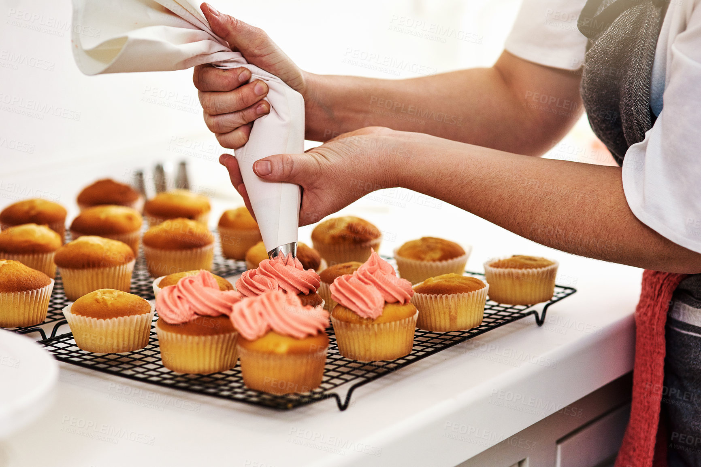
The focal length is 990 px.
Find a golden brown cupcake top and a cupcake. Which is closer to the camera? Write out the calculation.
Golden brown cupcake top: pixel (93, 252), depth ≈ 92.5 cm
Cupcake: pixel (373, 313), depth ≈ 77.0 cm
Comparison: 77.0 < 92.5
Answer: cupcake
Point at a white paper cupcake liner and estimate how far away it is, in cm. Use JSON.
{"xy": [110, 332], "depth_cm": 77.9}
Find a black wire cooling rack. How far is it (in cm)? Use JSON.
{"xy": [233, 380], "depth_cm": 73.9}
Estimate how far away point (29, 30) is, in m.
1.166
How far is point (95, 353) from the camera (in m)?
0.787
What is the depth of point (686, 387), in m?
0.831
